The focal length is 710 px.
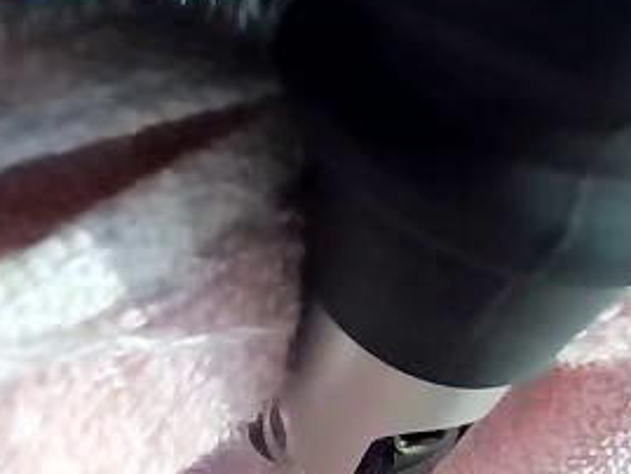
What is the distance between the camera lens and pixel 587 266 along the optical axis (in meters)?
0.067

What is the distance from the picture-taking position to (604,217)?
0.064 m

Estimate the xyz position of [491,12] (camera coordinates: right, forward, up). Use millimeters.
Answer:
(14, 55, 17)

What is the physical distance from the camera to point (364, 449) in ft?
0.256

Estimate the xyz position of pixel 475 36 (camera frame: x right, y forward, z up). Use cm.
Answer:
(1.3, 5.6, 1.6)

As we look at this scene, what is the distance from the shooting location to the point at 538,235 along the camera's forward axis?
0.065 m

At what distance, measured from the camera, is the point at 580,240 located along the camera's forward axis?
65 millimetres

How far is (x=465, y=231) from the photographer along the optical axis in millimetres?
66

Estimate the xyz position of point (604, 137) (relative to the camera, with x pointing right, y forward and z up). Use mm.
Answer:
(23, 57, 8)

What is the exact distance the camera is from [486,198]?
0.064 m

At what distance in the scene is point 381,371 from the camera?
7.0 centimetres

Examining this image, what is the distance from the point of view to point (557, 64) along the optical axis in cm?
5.4
